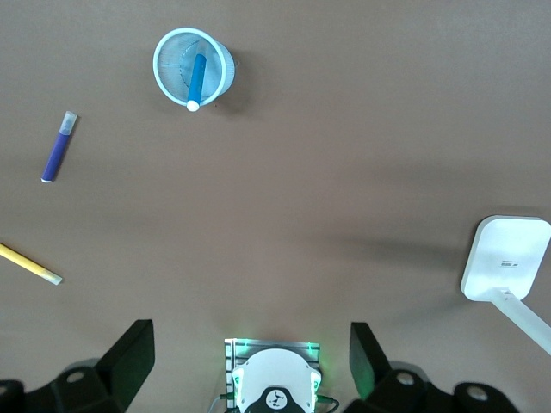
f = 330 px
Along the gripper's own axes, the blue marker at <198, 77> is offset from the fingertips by 9 centimeters left, 20 centimeters up and 28 centimeters forward.
